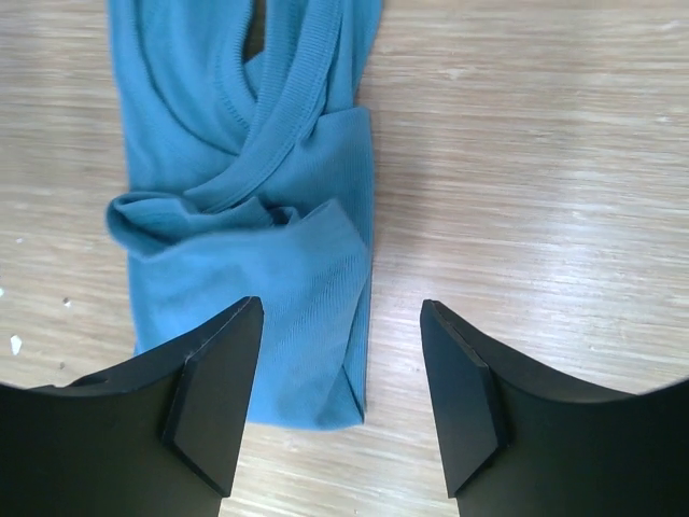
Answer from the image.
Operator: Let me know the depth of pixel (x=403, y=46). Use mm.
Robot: Approximately 223 millimeters.
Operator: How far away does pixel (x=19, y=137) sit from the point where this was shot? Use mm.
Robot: 294 millimeters or so.
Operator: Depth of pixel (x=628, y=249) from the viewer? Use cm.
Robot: About 22 centimeters.
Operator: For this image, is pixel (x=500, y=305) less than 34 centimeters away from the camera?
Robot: Yes
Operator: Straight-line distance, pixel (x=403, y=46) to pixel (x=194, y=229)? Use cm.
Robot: Just about 15 centimeters.
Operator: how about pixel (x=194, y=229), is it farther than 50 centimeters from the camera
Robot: No
